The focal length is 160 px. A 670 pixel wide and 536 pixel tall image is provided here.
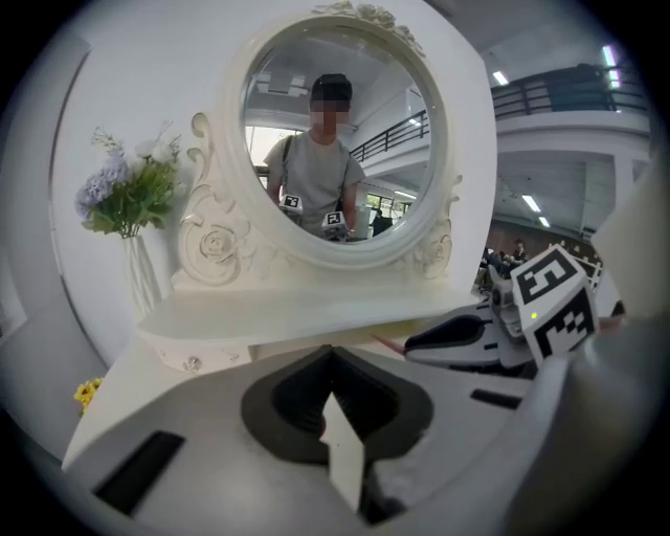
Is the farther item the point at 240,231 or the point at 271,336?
the point at 240,231

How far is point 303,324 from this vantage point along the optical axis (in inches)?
8.76

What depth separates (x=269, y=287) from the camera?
0.981ft

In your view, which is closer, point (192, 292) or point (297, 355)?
point (297, 355)

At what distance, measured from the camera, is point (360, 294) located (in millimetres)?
340

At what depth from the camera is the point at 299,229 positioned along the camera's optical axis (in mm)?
275

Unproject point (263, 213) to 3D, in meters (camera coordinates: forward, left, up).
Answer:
(0.240, 0.115, 0.091)

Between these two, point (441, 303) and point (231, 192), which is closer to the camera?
point (231, 192)

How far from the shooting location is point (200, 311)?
20.7 centimetres

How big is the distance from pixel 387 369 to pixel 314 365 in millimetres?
40

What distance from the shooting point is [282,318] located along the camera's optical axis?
22.9cm

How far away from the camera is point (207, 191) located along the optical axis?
0.203 metres

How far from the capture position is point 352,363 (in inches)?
3.14

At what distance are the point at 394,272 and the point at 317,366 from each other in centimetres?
33.9

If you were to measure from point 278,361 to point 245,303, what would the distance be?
0.219 m

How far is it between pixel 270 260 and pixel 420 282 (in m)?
0.390

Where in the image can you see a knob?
(192, 362)

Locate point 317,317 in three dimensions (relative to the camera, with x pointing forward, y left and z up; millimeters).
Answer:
(242, 25, -78)
